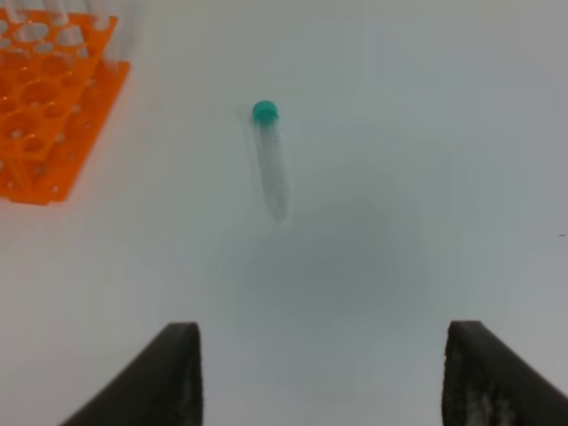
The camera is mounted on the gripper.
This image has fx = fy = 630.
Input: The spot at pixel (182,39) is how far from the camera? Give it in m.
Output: Estimated at 0.587m.
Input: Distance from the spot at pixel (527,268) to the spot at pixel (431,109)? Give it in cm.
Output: Close to 16.7cm.
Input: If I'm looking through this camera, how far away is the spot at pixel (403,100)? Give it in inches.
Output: It's roughly 20.9in from the lens.
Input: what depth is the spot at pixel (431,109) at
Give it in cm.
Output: Around 52.4cm.
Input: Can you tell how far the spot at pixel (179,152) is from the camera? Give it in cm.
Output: That's 49.5cm.
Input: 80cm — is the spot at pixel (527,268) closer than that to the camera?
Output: yes
